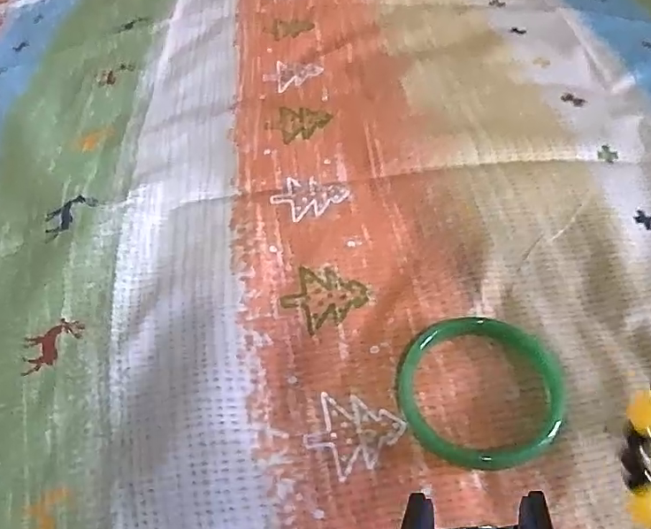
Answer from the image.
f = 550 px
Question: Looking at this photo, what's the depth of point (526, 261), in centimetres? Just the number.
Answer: 26.8

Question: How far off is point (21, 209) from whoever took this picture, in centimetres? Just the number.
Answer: 31.0

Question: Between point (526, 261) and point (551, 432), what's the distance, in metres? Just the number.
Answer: 0.096

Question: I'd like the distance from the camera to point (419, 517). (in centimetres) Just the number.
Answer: 10.1

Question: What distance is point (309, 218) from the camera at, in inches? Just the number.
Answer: 11.5

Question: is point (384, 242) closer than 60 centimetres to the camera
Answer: Yep.

